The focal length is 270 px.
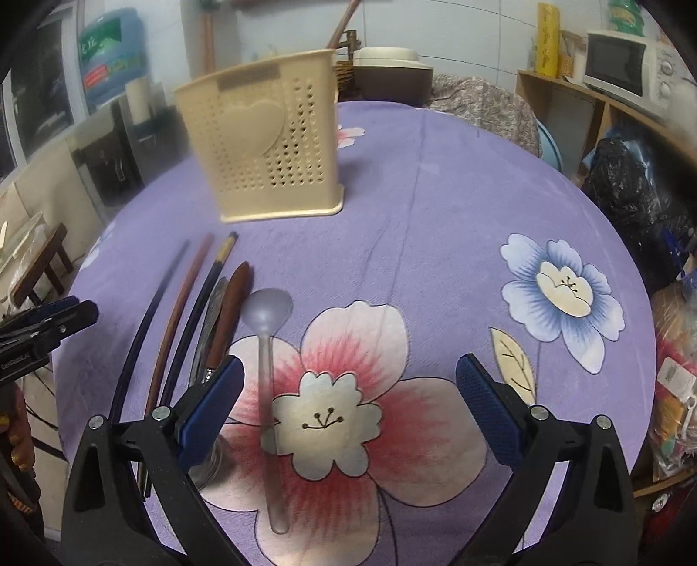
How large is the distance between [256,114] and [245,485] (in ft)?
0.831

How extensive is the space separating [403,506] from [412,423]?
1.85 inches

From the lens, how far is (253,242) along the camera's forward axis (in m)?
0.233

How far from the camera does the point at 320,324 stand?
0.566 feet

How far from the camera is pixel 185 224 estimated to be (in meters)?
0.268

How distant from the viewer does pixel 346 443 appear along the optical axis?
0.121m

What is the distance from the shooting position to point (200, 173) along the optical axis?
37.1 centimetres

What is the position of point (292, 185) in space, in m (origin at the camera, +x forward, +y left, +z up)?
(0.232, 0.052, 0.088)

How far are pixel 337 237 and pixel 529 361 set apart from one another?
0.591 feet

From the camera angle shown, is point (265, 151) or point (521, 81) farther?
point (521, 81)

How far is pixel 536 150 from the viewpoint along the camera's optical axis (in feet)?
2.081

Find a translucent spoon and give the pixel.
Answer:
[266, 347]

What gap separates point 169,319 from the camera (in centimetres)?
17.8

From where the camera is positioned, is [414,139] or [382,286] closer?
[382,286]

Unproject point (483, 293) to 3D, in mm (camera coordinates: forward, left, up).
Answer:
(180, -99, -9)

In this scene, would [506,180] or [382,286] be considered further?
[506,180]

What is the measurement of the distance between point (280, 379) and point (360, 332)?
5.7cm

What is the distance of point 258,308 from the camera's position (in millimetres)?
184
